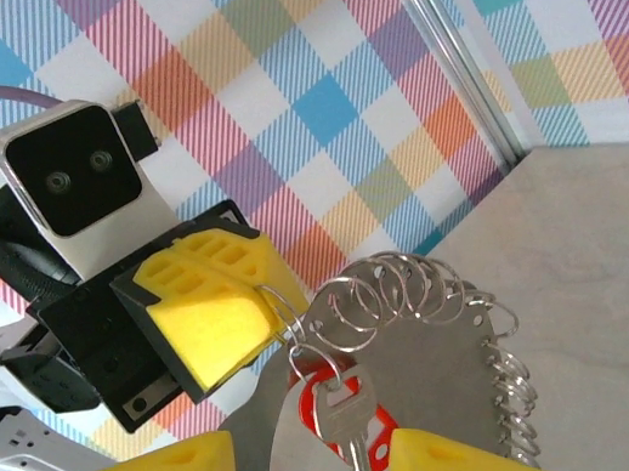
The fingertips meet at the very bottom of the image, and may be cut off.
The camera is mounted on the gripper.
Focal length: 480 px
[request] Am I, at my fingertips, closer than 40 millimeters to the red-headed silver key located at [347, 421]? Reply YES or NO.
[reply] NO
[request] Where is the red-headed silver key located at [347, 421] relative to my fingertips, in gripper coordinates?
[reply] right 13 millimeters; down 36 millimeters; forward 47 millimeters
